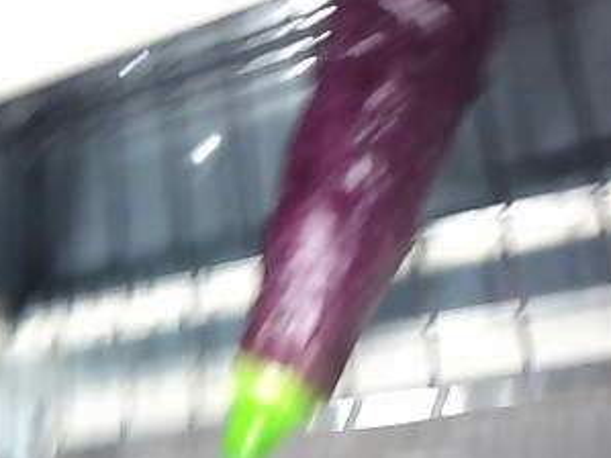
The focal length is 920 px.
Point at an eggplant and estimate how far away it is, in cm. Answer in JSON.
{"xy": [415, 13], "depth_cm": 20.7}
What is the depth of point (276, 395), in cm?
23.3
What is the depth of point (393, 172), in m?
0.220
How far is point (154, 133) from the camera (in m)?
0.353
